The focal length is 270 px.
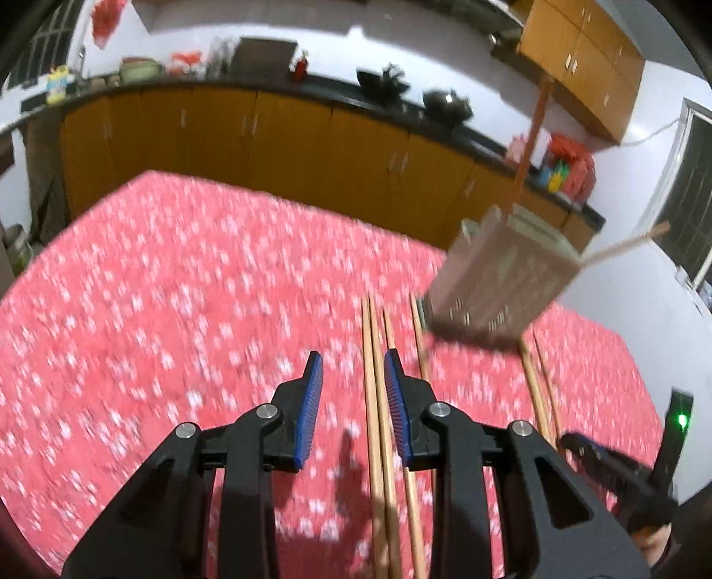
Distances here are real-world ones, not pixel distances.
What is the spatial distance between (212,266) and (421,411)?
24.4 cm

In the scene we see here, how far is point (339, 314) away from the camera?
10.18 inches

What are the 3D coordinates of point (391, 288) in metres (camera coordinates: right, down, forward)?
(0.041, -0.001, 0.313)

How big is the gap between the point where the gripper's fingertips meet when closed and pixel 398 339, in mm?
135

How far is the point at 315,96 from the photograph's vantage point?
40.32 inches

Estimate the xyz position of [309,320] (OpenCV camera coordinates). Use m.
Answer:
(-0.041, 0.028, 0.241)

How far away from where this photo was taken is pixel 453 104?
118.2 cm

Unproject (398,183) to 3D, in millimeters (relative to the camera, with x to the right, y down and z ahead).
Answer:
(217, -538, 1313)

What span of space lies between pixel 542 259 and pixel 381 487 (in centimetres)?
22.7

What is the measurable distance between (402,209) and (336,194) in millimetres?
361

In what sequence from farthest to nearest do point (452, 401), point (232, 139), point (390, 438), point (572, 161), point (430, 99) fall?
point (572, 161) > point (430, 99) > point (232, 139) > point (452, 401) > point (390, 438)

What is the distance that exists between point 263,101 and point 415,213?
0.983m

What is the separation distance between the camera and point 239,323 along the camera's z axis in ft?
0.698

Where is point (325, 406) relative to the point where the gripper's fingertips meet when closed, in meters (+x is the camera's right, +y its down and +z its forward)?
(-0.022, 0.050, 0.055)

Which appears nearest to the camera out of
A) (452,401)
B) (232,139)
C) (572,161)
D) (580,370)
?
(452,401)

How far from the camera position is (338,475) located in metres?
0.149

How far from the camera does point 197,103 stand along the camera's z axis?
97.8 cm

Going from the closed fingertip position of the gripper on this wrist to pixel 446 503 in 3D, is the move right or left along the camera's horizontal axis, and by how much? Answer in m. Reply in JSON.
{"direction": "right", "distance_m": 0.019}

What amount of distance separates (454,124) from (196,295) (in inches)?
63.59

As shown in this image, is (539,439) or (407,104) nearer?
(539,439)

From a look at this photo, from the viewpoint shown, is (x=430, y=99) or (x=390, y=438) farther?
(x=430, y=99)

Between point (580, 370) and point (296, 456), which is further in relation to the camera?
point (580, 370)

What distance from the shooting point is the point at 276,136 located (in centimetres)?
114.7

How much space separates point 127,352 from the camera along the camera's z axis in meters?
0.152

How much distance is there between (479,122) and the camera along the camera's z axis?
4.975ft

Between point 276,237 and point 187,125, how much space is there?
4.394 feet

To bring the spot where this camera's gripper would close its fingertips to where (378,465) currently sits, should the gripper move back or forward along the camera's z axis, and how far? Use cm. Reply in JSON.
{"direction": "forward", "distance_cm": 3.1}
